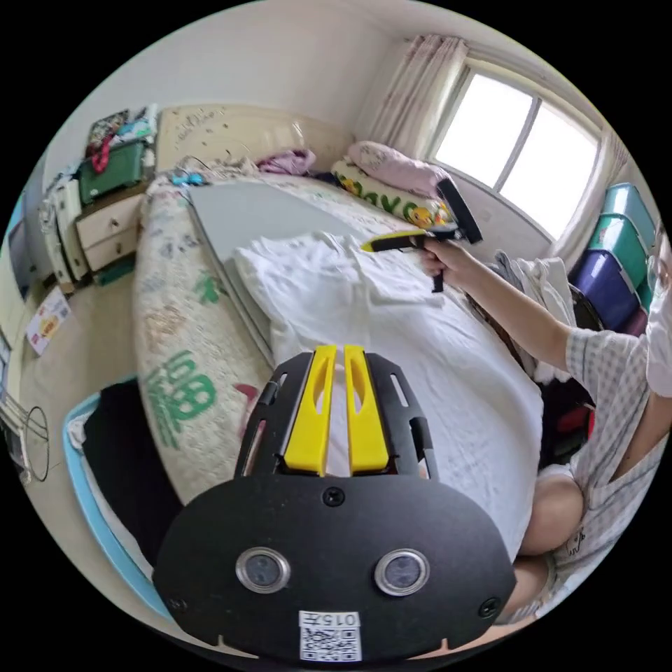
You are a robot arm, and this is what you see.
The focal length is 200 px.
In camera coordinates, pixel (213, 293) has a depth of 0.272 m.
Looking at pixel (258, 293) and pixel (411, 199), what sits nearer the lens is pixel (258, 293).
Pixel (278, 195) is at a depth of 0.693 m.
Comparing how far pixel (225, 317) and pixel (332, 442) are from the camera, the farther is pixel (225, 317).
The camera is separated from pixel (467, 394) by 0.258 m.
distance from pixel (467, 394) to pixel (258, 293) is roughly 0.350 m
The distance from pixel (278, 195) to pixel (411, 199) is 0.838 m.
